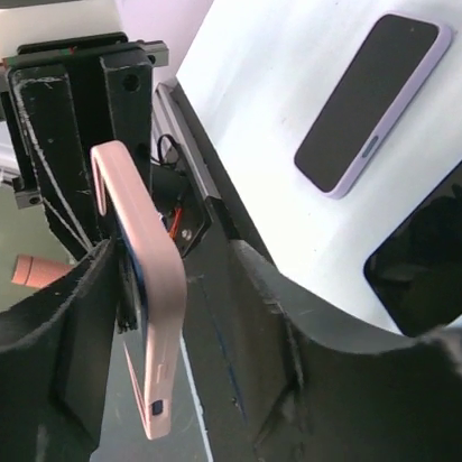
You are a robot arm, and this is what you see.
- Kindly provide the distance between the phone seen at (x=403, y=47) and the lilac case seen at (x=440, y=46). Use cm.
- About 2.8 cm.
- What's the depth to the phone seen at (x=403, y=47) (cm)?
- Around 33.0 cm.
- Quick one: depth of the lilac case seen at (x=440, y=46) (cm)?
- Looks like 30.7 cm.
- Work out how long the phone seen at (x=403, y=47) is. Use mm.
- I'd say 148 mm.
